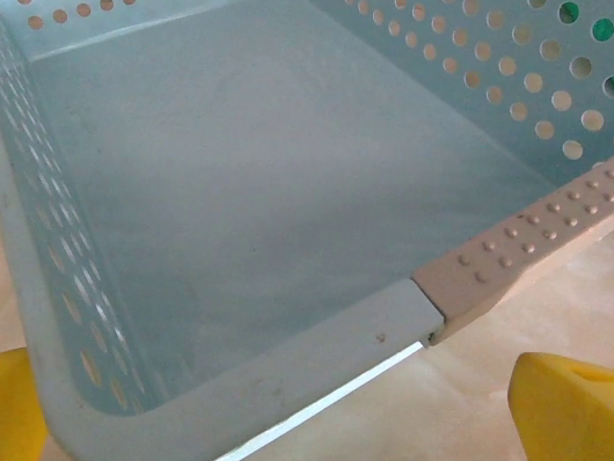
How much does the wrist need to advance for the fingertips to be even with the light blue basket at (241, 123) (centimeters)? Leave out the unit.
16.1
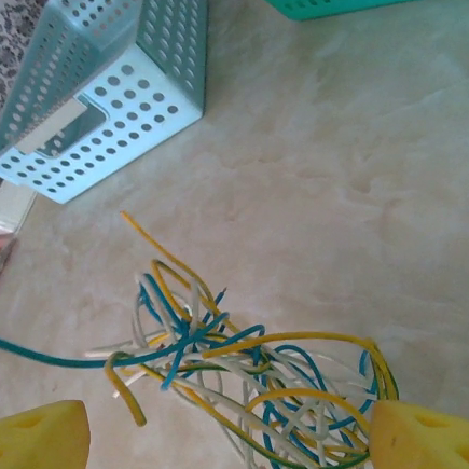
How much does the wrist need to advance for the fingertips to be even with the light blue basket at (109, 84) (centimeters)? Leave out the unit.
26.0
